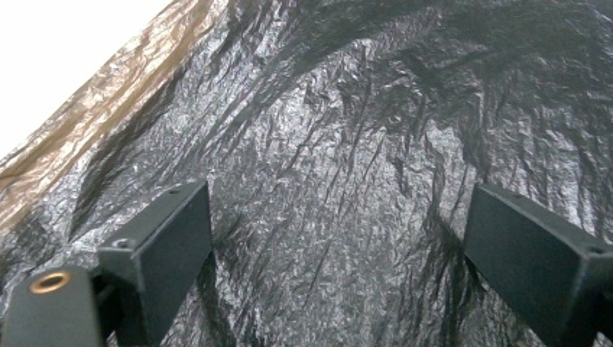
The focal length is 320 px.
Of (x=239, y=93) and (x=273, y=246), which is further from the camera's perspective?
(x=239, y=93)

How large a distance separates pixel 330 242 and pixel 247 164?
41 mm

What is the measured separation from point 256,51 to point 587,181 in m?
0.139

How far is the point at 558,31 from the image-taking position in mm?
148

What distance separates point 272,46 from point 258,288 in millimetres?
103

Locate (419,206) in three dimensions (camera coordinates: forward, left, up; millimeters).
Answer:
(107, -39, -11)

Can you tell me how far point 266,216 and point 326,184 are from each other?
0.023m

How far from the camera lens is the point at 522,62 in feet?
0.455

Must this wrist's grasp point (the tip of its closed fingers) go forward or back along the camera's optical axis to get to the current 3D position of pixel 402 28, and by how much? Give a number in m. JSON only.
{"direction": "forward", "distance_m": 0.037}

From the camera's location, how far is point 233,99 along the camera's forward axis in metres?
0.128

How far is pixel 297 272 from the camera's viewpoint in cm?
9.7

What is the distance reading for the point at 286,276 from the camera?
0.097 m

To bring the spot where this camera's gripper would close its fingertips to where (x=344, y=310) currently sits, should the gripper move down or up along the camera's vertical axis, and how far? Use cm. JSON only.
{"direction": "down", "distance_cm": 3.4}

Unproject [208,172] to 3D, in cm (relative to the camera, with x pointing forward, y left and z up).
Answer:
(11.3, 3.5, 0.0)

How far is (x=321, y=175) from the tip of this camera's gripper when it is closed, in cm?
0.7

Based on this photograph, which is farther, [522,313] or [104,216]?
[104,216]

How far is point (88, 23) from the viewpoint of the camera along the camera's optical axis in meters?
0.153

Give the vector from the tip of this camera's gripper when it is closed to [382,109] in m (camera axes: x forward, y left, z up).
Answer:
(0.014, -0.022, 0.032)

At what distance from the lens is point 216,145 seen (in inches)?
4.64

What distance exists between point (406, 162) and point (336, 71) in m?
0.051

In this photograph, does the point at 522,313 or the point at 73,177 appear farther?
the point at 73,177

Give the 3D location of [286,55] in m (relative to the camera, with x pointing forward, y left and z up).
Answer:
(0.140, 0.008, 0.052)

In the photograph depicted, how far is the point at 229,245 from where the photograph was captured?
101 mm

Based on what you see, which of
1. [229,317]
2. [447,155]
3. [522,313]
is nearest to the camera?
[522,313]

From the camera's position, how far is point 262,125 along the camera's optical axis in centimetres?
12.2

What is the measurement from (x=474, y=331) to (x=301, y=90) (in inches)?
4.06

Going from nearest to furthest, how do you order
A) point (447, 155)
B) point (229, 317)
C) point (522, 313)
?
point (522, 313)
point (229, 317)
point (447, 155)
